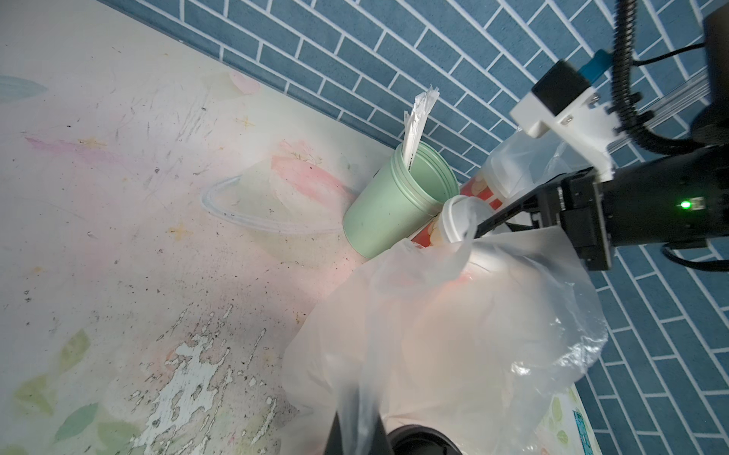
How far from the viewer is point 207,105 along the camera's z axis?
0.391 metres

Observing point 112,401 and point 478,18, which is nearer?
point 112,401

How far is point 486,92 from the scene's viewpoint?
55.3 centimetres

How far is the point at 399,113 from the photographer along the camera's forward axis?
59.3 cm

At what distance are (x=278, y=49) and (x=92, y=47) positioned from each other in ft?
0.826

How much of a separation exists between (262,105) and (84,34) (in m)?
0.225

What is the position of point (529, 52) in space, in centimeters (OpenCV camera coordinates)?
(33.0, -34.2, 48.5)

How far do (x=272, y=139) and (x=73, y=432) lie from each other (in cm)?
38.8

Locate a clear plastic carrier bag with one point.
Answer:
(453, 334)

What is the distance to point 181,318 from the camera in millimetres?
265

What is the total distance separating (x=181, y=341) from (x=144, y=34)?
43.5 centimetres

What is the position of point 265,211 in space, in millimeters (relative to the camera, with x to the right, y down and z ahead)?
(-130, -44, 368)

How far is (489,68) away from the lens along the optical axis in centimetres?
51.0

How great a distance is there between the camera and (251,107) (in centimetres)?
43.4

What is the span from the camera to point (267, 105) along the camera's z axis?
45.6 centimetres

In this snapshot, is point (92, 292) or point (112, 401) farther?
point (92, 292)

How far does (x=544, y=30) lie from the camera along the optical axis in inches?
17.96

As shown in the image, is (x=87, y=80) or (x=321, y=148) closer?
(x=87, y=80)
